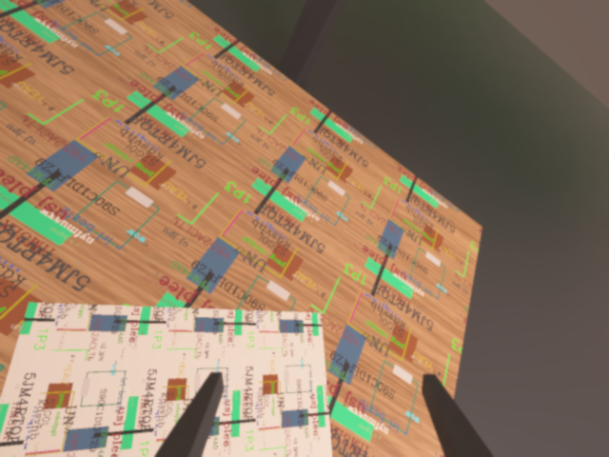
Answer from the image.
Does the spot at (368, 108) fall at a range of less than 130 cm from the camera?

no

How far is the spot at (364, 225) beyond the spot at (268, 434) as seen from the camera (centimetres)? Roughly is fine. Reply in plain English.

17 cm farther.

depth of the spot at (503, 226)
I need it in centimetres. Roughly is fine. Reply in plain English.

Somewhere near 189 cm.

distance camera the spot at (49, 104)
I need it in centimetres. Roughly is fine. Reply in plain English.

I'd estimate 39 cm.

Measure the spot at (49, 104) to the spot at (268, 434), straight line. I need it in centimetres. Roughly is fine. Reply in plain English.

Approximately 44 cm.

